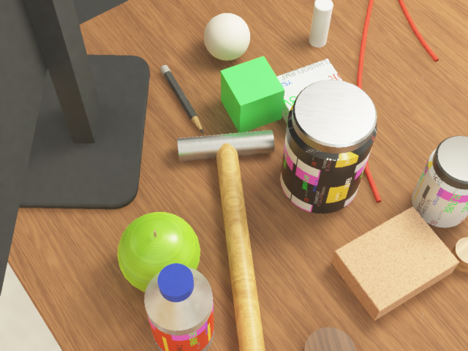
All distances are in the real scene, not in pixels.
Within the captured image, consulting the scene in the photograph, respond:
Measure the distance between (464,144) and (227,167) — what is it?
0.25 meters

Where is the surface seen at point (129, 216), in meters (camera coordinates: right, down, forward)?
(-0.116, 0.045, 0.744)

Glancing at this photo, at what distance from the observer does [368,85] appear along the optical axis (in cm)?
84.4

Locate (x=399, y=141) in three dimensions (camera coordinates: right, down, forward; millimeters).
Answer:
(197, -41, 800)

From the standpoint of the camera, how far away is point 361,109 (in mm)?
656

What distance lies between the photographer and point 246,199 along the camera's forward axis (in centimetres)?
75.7

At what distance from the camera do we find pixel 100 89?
2.702ft

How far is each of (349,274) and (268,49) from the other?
0.33 metres

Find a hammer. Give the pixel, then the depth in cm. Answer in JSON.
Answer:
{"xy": [235, 220], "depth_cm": 71.4}

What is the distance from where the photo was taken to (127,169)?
2.506 ft

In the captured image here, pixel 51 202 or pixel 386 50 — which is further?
pixel 386 50

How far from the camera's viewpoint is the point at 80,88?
70.5 centimetres

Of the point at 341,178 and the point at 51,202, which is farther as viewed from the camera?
the point at 51,202

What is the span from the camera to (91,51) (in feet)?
2.85

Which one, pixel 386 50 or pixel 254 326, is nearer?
pixel 254 326

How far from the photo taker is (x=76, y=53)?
0.68 m

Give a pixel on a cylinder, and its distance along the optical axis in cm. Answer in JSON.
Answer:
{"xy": [320, 23], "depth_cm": 83.7}

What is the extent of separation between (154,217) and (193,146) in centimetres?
12.8

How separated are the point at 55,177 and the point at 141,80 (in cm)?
16.6
